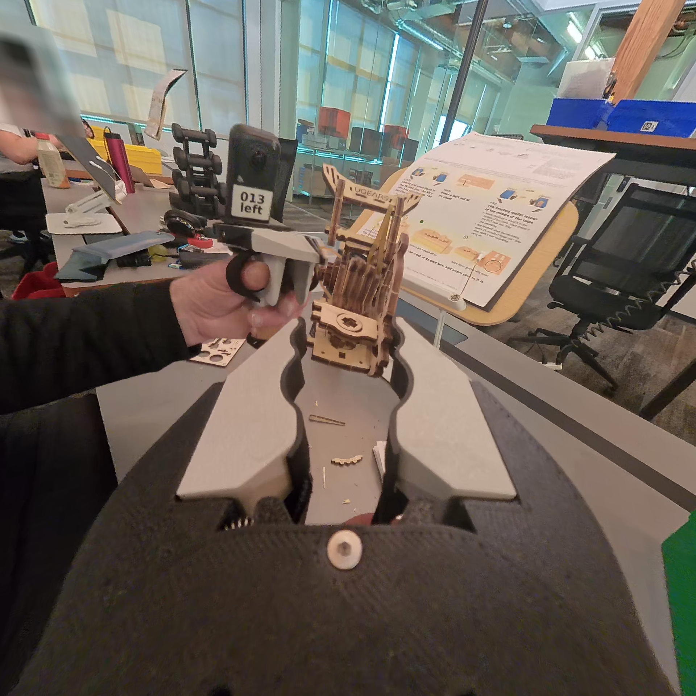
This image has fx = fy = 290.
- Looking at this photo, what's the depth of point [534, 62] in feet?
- 11.1ft
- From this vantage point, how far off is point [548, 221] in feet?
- 1.4ft
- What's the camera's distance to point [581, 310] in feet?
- 5.4ft
